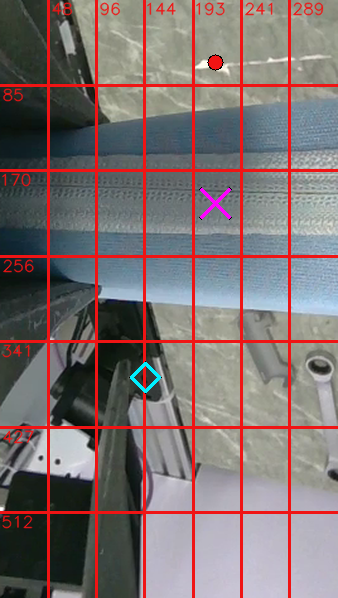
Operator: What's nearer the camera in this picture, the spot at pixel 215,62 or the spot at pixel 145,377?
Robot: the spot at pixel 215,62
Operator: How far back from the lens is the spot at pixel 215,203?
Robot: around 9.9 centimetres
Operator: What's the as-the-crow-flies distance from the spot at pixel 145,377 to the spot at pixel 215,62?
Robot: around 44.3 centimetres
